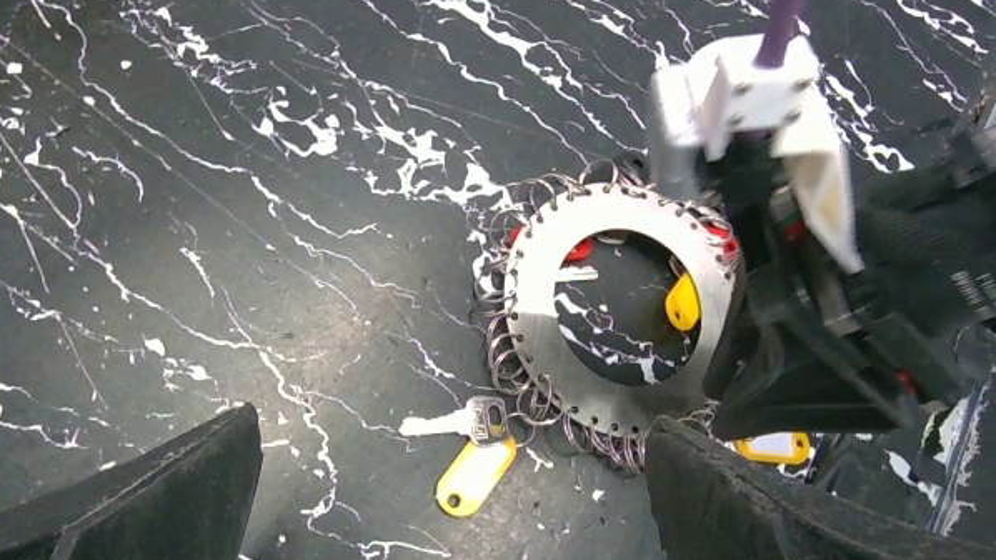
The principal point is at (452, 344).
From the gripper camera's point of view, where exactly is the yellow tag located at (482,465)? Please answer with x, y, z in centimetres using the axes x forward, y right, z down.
(30.9, 1.4, 5.7)
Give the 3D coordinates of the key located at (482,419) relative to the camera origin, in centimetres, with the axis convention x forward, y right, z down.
(31.5, 1.4, 3.6)
